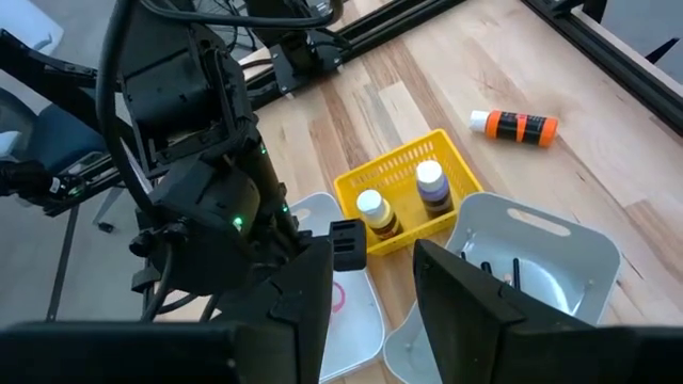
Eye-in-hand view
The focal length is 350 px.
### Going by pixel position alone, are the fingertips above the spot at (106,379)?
yes

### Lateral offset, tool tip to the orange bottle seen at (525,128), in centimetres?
right 21.3 centimetres

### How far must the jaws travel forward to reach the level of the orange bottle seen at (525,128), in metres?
0.328 metres

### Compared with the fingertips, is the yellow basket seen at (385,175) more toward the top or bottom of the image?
top

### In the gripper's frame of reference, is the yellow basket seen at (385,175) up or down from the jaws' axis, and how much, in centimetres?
down 8.4 centimetres

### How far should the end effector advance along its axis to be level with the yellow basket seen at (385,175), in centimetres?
34.8 centimetres

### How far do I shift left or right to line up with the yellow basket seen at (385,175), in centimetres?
right 4.7 centimetres

